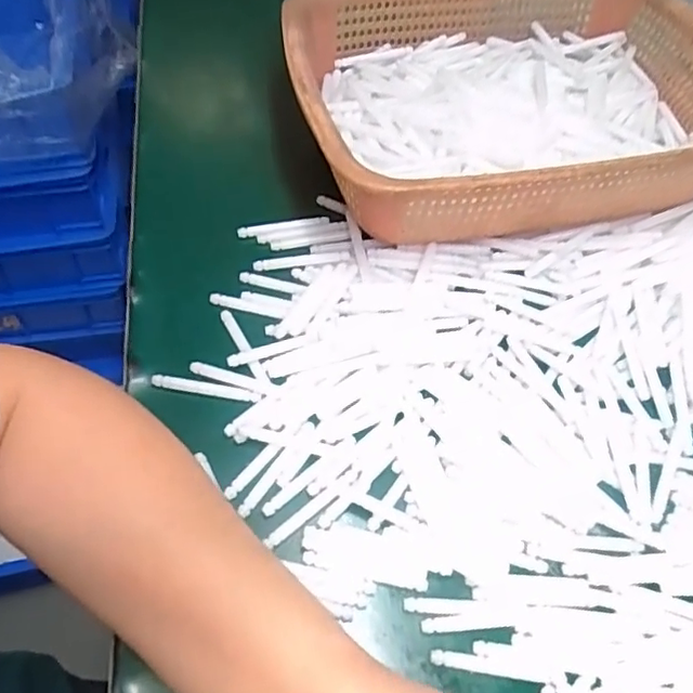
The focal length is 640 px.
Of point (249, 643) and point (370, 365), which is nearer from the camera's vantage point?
point (249, 643)

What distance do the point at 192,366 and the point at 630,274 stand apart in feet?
0.889

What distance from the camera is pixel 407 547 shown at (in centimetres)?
30.8

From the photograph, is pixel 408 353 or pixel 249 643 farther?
pixel 408 353

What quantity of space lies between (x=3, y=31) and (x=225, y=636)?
35.97 inches

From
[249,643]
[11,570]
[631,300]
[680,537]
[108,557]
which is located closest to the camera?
[249,643]

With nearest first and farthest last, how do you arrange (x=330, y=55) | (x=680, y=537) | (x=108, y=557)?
(x=108, y=557)
(x=680, y=537)
(x=330, y=55)

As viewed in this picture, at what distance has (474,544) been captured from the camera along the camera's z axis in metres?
0.310

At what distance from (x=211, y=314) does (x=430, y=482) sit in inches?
6.20

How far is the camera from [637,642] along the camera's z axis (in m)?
0.289

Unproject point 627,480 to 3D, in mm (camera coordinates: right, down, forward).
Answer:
(146, 69, 333)

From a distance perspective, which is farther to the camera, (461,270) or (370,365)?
(461,270)

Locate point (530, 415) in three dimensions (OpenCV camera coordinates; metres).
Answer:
(0.100, 0.037, 0.347)

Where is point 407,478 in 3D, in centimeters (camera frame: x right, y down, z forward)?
(3.1, 6.7, 32.7)

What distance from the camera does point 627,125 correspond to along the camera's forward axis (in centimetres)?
43.7

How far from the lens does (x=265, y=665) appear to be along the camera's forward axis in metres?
0.226

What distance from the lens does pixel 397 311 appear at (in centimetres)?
37.4

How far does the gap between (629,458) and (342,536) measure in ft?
0.518

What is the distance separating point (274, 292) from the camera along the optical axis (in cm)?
38.3

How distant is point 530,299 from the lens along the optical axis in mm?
389

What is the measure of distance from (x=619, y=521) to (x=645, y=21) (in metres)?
0.361

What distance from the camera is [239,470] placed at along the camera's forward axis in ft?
1.063

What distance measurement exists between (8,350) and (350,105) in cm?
26.1
